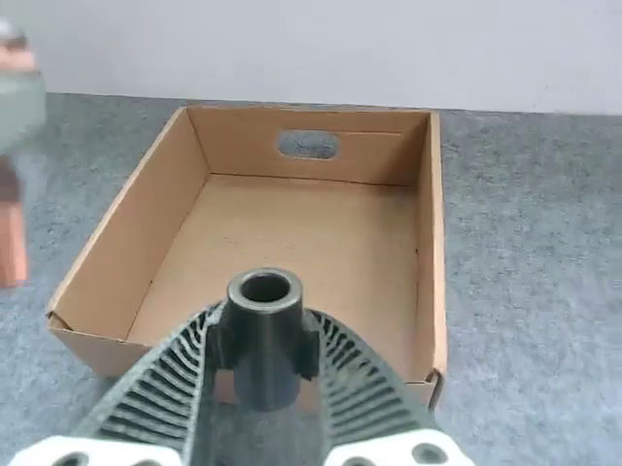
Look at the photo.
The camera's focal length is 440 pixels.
distance from camera to the black sleeve @ (264,320)?
~103 mm
From where this photo was taken, how far away is point (584,18)?
~360 mm
Could you estimate how far point (448,251) is from the camera?
~296 mm
How far off is point (128,116) from whoever took this picture?
~430 mm
How far into the scene is point (20,442), counting from the camera?
~230 mm
Report the depth value at point (276,296).
~117 mm
